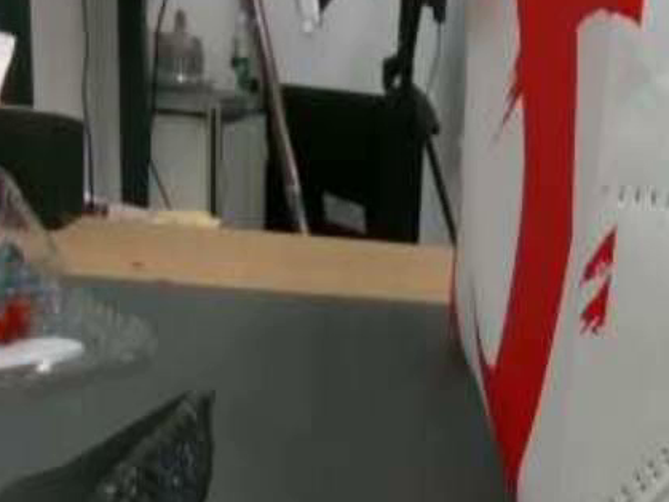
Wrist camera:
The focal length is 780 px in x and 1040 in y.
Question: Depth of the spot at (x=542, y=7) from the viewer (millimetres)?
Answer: 256 mm

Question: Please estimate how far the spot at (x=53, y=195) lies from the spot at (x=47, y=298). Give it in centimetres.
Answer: 31 cm

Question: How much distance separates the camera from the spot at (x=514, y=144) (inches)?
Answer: 11 in

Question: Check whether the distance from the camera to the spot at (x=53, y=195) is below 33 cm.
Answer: no

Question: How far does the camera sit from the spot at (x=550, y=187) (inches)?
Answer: 9 in

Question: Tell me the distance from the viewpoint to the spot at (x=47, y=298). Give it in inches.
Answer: 19 in

